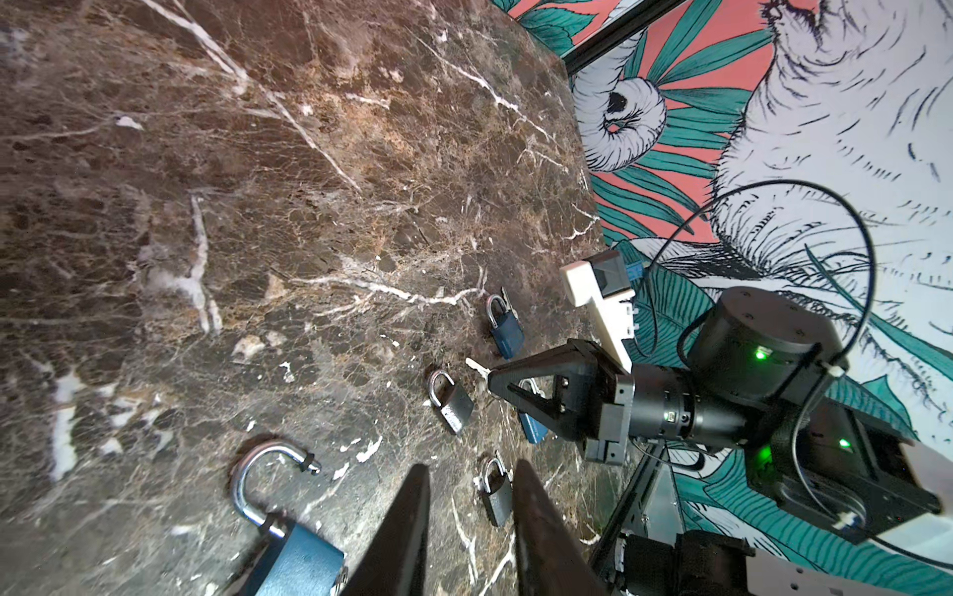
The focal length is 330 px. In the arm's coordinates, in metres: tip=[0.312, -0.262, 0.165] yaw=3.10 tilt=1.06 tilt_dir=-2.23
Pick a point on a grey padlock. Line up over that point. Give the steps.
Grey padlock: pixel (498, 489)
Going straight down, the gripper lands at: (275, 444)
Offset right in the picture ≈ 0.191 m
Offset up in the picture ≈ -0.047 m
Picture right, in the arm's axes = (cos(yaw), sin(yaw)) = (cos(3.10), sin(3.10)) = (-0.999, 0.042)
Picture up, in the arm's axes = (-sin(yaw), cos(yaw)) = (-0.042, -0.999)
Move = offset right × picture right + offset up × picture up = 0.191 × (-0.999, 0.042) + (-0.047) × (-0.042, -0.999) = (-0.189, 0.055) m
New position = tip + move = (0.312, -0.262) + (-0.189, 0.055) = (0.123, -0.207) m
Distance to move = √((-0.189)² + 0.055²) = 0.197 m
Already lined up (within 0.02 m)? 0.197 ≥ 0.02, so no
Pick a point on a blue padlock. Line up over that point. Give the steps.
Blue padlock: pixel (508, 332)
Going straight down, the gripper lands at: (275, 444)
Offset right in the picture ≈ 0.204 m
Offset up in the picture ≈ 0.089 m
Picture right, in the arm's axes = (cos(yaw), sin(yaw)) = (cos(3.10), sin(3.10)) = (-0.999, 0.042)
Picture up, in the arm's axes = (-sin(yaw), cos(yaw)) = (-0.042, -0.999)
Move = offset right × picture right + offset up × picture up = 0.204 × (-0.999, 0.042) + 0.089 × (-0.042, -0.999) = (-0.208, -0.080) m
New position = tip + move = (0.312, -0.262) + (-0.208, -0.080) = (0.104, -0.342) m
Distance to move = √((-0.208)² + (-0.080)²) = 0.223 m
Already lined up (within 0.02 m)? 0.223 ≥ 0.02, so no
